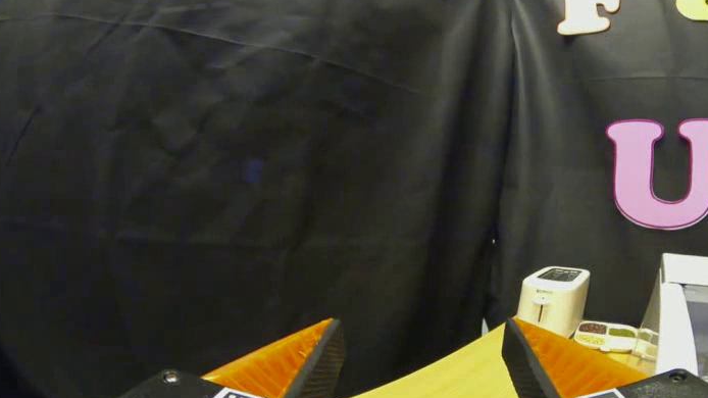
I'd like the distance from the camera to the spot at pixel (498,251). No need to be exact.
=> Approximately 80 centimeters.
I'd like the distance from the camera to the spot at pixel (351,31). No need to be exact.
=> Approximately 54 centimeters.
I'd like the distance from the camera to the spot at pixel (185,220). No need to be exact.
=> Approximately 42 centimeters.
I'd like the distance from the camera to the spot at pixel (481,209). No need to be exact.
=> Approximately 74 centimeters.
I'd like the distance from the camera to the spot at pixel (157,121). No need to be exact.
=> Approximately 39 centimeters.
